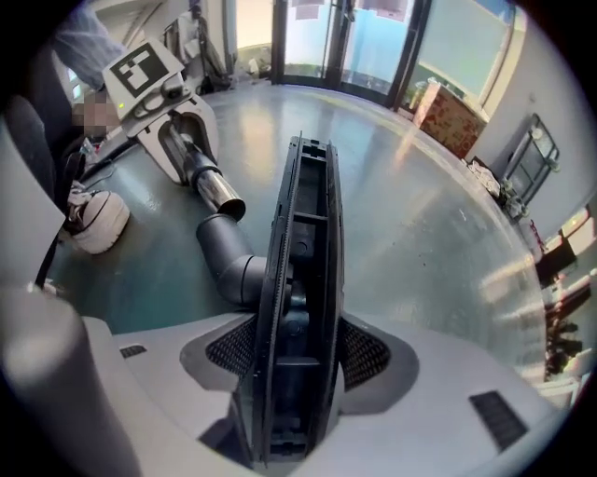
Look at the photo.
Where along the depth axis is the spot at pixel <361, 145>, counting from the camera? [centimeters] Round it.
27 cm, roughly.
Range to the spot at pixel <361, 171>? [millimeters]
Looks like 205 mm.
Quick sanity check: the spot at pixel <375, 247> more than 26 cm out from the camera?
No
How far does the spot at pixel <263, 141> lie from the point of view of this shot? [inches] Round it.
That's 9 in.
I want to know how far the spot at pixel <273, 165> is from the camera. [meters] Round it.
The depth is 0.19 m.
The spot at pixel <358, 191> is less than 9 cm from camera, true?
No
